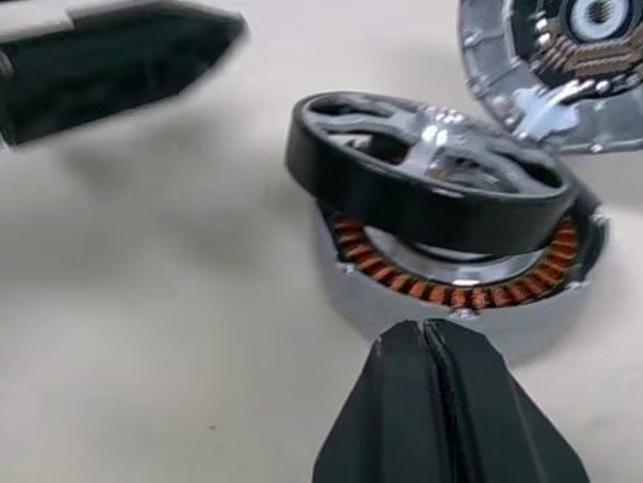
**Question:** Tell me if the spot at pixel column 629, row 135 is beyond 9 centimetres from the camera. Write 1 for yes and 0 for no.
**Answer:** 1

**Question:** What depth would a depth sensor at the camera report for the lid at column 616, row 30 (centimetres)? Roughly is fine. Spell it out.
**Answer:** Eighteen centimetres.

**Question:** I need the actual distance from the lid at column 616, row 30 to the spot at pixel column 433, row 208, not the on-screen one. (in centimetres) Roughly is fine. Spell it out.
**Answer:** Ten centimetres.

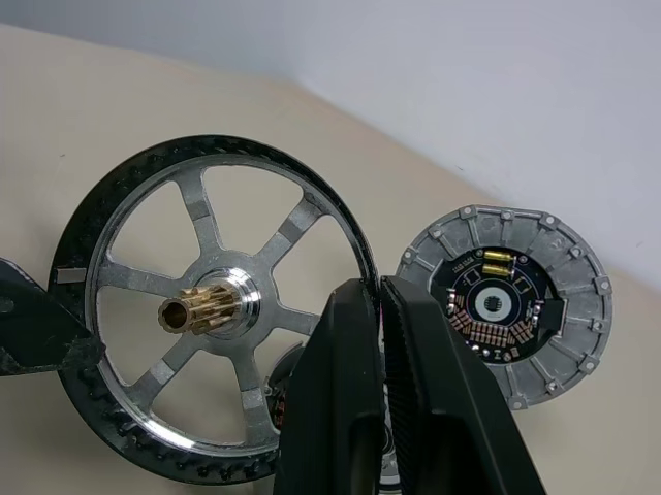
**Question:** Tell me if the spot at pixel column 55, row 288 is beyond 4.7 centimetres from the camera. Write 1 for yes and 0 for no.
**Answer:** 1

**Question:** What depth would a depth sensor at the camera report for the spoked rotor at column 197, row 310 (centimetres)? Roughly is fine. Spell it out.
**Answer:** Nine centimetres.

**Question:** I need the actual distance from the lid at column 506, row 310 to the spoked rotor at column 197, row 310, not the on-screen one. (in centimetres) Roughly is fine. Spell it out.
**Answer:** Fifteen centimetres.

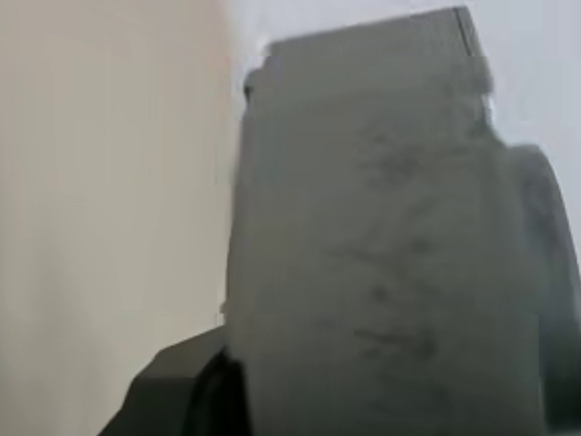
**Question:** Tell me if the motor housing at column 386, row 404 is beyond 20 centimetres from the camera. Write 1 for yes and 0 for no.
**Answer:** 0

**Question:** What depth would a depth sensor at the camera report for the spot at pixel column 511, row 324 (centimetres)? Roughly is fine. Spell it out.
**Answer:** Seven centimetres.

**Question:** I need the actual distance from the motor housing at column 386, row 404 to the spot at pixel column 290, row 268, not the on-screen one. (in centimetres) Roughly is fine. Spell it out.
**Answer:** Two centimetres.

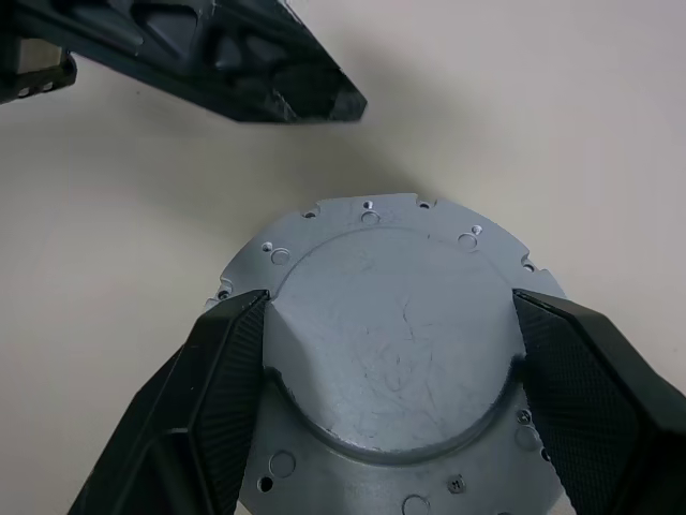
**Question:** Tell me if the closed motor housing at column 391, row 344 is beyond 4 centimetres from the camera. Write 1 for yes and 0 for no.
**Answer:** 1

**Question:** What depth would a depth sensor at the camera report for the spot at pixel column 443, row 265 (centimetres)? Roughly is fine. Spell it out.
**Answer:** Ten centimetres.

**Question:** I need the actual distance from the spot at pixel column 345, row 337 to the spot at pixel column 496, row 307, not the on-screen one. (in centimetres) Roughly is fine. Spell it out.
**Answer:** Three centimetres.

